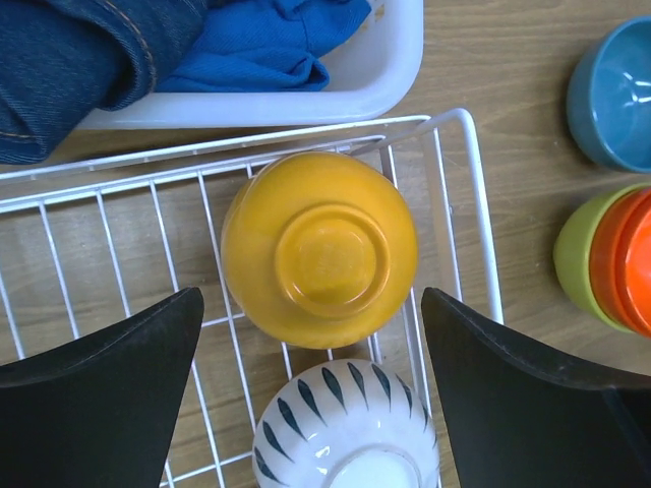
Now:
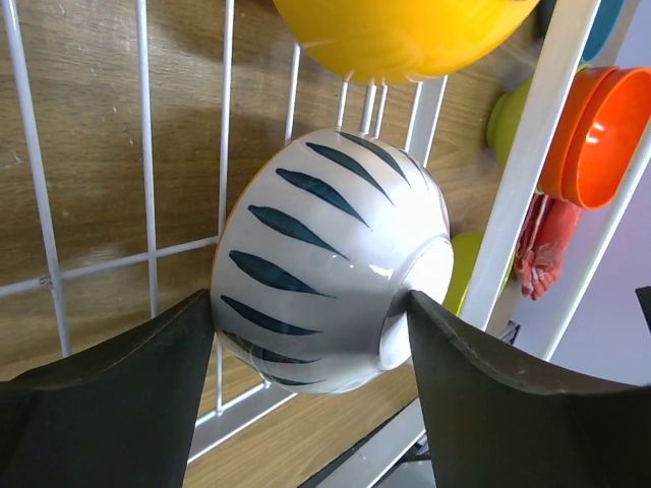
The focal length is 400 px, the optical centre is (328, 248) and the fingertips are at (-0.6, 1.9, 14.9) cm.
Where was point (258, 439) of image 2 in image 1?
out of view
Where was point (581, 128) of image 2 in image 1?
[620, 250]
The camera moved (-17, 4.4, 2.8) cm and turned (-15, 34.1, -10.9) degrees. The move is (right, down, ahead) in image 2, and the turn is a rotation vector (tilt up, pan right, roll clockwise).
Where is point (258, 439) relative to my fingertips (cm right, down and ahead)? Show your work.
In image 1: out of view, so can't triangulate
Depth ≈ 29.4 cm
Right of the camera ≈ -5.1 cm
Down from the camera ≈ 14.2 cm
From the fingertips = (right, down, depth) - fingertips = (-5.1, 14.2, 29.4) - (-0.6, 1.9, 14.9) = (-4.5, 12.3, 14.5) cm
Between the fingers? no
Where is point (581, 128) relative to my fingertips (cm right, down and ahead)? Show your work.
In image 1: (620, 250)
Lens distortion: small
With the camera's turn undone = (620, 250) rotated by (15, -34.1, 10.9) degrees = (349, 176)
Disparity in x = 349 - 581 = -232 px
Pixels from centre = 349 - 328 = 21 px
Depth = (focal length * move right - pixels from centre * move ahead) / disparity = (400 * (-17) - 21 * 2.8) / (-232) = (-6800 - 58.8) / (-232) = -6858.8 / (-232) = 29.6 cm
Right of the camera ≈ 19.0 cm
Down from the camera ≈ -9.0 cm
From the fingertips = (right, down, depth) - fingertips = (19.0, -9.0, 29.6) - (-0.6, 1.9, 14.9) = (19.6, -10.9, 14.7) cm
Between the fingers? no
